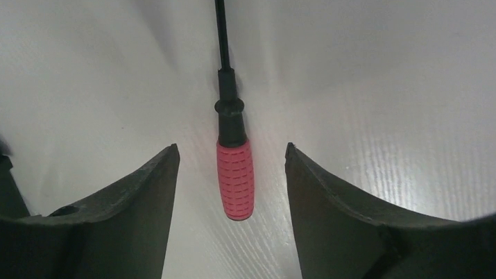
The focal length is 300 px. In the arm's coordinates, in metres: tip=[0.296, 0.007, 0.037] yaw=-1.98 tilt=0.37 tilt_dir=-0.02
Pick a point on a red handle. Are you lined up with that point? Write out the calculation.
Red handle: at (235, 157)
Spot straight below the gripper: (237, 129)
Gap right in the image ~ 0.000 m
Gap up in the image ~ -0.016 m
Image right, in the arm's axes = (cos(yaw), sin(yaw)) = (cos(-1.98), sin(-1.98)) = (-0.398, -0.917)
Image up, in the arm's axes = (-sin(yaw), cos(yaw)) = (0.917, -0.398)
Move = gap right * image right + gap up * image up = 0.000 * (-0.398, -0.917) + (-0.016) * (0.917, -0.398) = (-0.015, 0.006) m
Target = tip + move = (0.296, 0.007) + (-0.015, 0.006) = (0.281, 0.013) m
Distance to move = sqrt((-0.015)**2 + 0.006**2) = 0.016 m
Lined up (within 0.02 m)? 0.016 < 0.02, so yes
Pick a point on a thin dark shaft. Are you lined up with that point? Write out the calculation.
Thin dark shaft: at (220, 1)
Spot straight below the gripper: (237, 129)
Gap right in the image ~ -0.009 m
Gap up in the image ~ 0.067 m
Image right, in the arm's axes = (cos(yaw), sin(yaw)) = (cos(-1.98), sin(-1.98)) = (-0.398, -0.917)
Image up, in the arm's axes = (-sin(yaw), cos(yaw)) = (0.917, -0.398)
Move = gap right * image right + gap up * image up = -0.009 * (-0.398, -0.917) + 0.067 * (0.917, -0.398) = (0.065, -0.018) m
Target = tip + move = (0.296, 0.007) + (0.065, -0.018) = (0.361, -0.011) m
Distance to move = sqrt(0.065**2 + (-0.018)**2) = 0.067 m
Lined up (within 0.02 m)? 0.067 >= 0.02, so no
